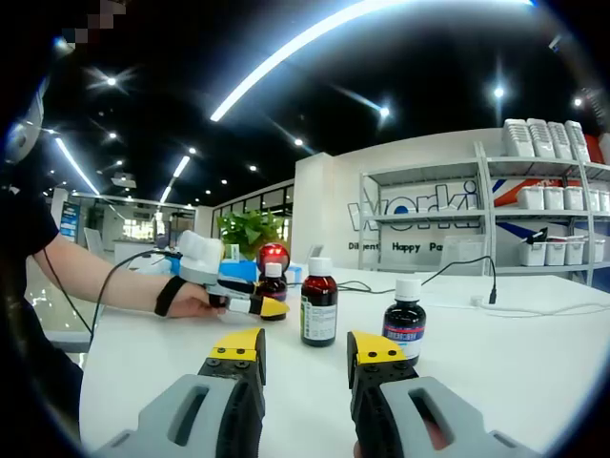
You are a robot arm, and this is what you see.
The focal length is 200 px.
Is the spot at (273, 278) at a shallower depth than the spot at (406, 350)?
no
Estimate the distance between the camera and the spot at (350, 104). Answer in meters. No need to be exact. Digits only.
2.4
Is the spot at (185, 307) further back in the scene than the spot at (342, 185)?
no
What's the distance to the spot at (215, 167) from the camera position? Answer in meters. No need to be exact. Digits only.
4.4
what depth is the spot at (242, 106) at
Answer in meters. No need to be exact. Digits only.
2.5
So how far is the spot at (215, 167) from the spot at (342, 185)? Answer in meters. No need to be exact. Digits only.
3.2
